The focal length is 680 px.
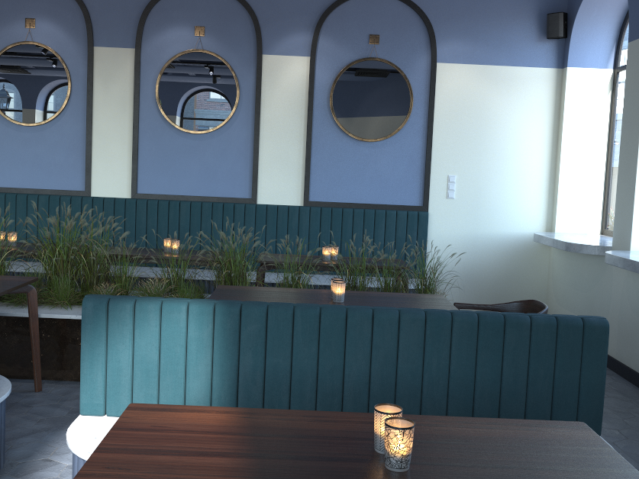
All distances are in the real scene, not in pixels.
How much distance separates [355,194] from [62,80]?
321cm

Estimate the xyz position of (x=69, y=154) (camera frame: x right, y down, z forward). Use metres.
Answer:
(-2.58, -0.88, 6.92)

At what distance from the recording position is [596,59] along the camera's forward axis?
22.4ft

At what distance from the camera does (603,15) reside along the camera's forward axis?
6640mm

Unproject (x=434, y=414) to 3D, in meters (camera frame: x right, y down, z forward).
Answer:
(0.48, 0.73, 2.86)

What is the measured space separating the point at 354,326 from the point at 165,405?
939 millimetres

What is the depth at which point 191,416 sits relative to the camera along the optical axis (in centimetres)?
206

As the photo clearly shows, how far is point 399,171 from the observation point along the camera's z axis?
23.0ft

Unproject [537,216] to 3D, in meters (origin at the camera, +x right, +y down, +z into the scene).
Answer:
(2.28, -0.24, 7.09)

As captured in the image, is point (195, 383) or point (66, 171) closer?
point (195, 383)

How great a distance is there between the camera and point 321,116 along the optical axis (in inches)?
273

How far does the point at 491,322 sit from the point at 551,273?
14.9 ft

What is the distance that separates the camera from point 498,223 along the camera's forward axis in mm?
7089

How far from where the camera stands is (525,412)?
288 centimetres

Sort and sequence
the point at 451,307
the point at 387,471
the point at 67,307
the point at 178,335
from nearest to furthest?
the point at 387,471 → the point at 178,335 → the point at 451,307 → the point at 67,307

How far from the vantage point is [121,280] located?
490 centimetres

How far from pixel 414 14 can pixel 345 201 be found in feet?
6.65

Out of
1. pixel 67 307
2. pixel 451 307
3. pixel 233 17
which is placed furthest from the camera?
pixel 233 17

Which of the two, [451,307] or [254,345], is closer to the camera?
[254,345]

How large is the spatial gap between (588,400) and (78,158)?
18.5 feet

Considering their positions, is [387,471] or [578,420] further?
[578,420]

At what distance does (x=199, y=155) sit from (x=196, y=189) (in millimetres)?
356

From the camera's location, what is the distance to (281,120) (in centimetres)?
693
